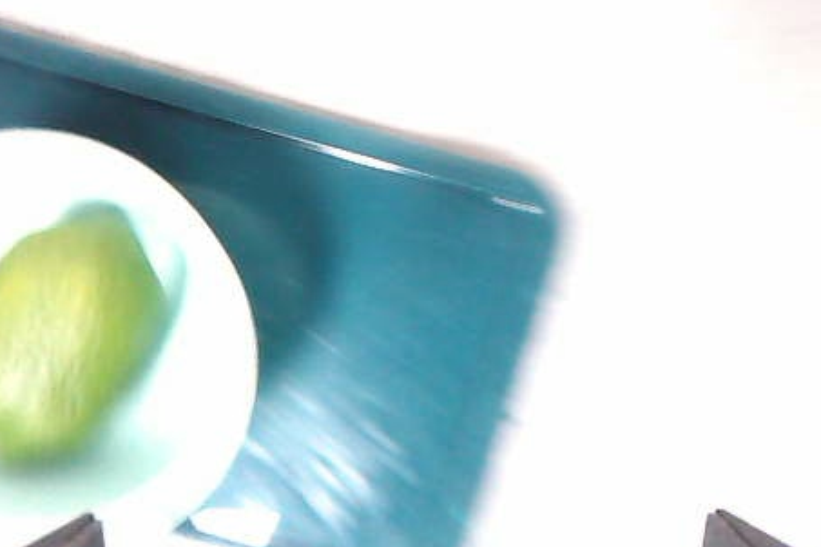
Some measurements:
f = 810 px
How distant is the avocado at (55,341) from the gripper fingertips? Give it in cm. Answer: Around 15.1 cm to the avocado at (55,341).
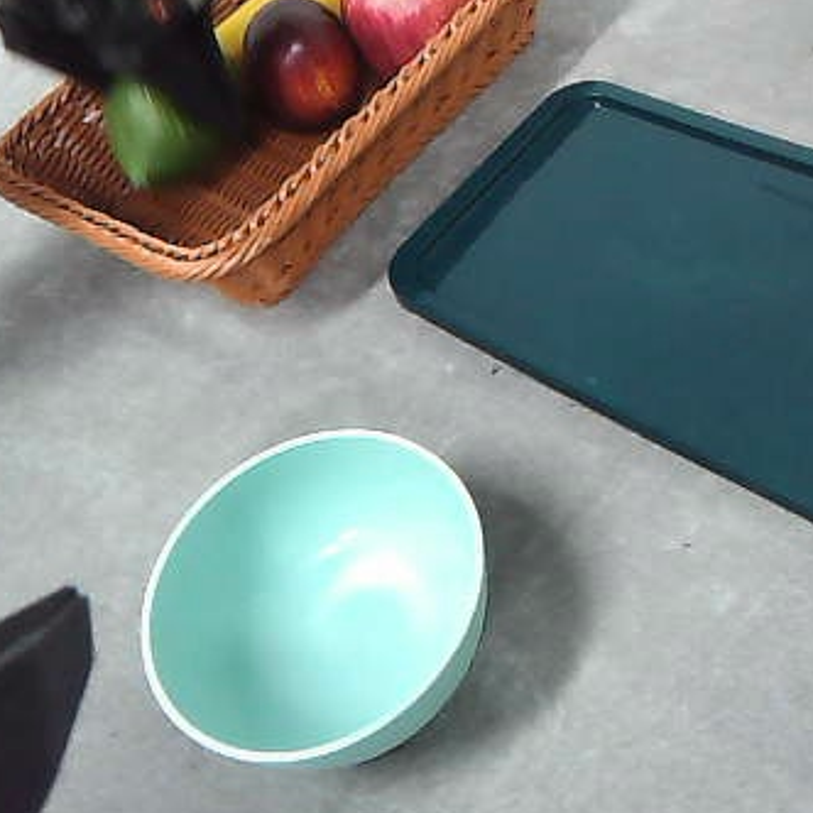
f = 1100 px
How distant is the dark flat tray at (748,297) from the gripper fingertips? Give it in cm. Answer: Around 36.1 cm to the dark flat tray at (748,297).
